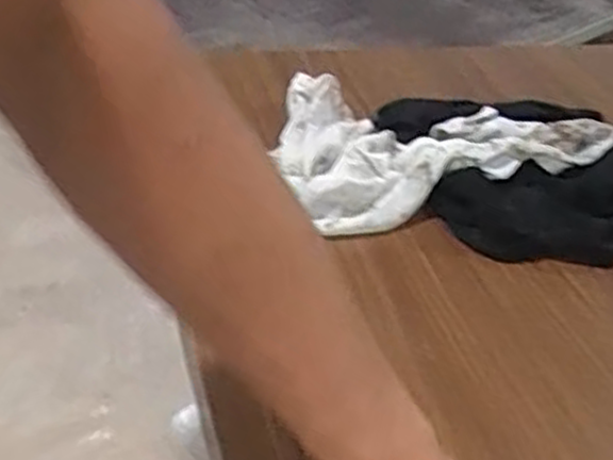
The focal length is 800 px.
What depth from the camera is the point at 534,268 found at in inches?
22.32

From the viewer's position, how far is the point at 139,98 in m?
0.296

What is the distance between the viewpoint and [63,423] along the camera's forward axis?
4.873 ft

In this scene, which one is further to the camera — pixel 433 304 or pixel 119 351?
pixel 119 351

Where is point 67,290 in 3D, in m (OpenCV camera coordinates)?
(-0.512, 0.132, 1.820)

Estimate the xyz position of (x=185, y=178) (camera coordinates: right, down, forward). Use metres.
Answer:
(-0.045, -0.019, 0.312)

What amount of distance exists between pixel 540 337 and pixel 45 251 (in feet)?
5.535

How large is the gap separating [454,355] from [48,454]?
1.124 m

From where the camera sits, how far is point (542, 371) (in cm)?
48.9

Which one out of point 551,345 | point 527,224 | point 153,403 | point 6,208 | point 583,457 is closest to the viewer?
point 583,457

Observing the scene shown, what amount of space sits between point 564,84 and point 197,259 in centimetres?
60.3

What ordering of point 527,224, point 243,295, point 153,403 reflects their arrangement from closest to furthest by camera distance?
point 243,295
point 527,224
point 153,403

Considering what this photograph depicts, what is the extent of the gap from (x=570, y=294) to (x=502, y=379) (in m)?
0.107

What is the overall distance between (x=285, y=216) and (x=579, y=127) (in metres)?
0.423

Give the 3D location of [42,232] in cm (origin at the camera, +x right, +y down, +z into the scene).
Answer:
(-64.0, 0.8, 206.7)

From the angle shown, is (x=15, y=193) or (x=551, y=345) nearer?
(x=551, y=345)

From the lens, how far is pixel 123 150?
306mm

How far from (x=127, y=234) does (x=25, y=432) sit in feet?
4.144

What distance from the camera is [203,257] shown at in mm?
324

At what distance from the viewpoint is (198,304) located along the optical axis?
34.0 cm

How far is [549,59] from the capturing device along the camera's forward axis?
82.4 centimetres

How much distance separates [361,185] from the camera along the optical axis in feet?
1.914

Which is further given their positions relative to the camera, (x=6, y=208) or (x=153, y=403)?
(x=6, y=208)
